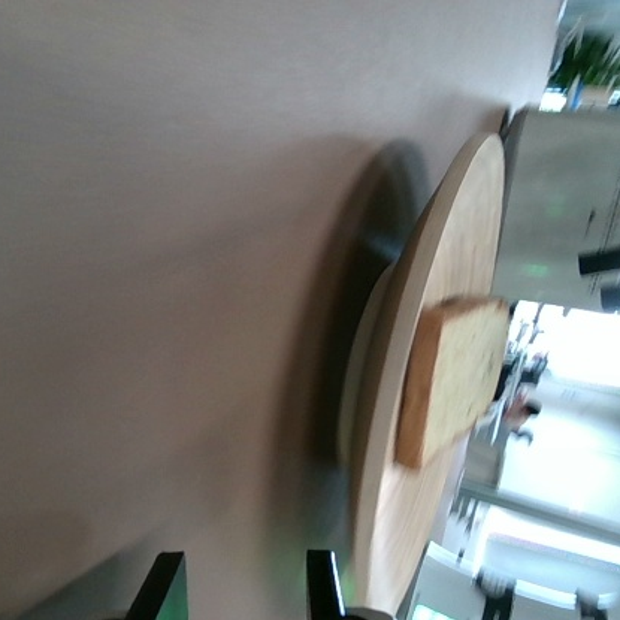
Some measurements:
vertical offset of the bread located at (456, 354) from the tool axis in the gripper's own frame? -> Up by 2.1 in
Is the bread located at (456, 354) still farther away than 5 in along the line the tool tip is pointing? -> Yes
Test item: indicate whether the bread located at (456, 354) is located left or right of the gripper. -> Right
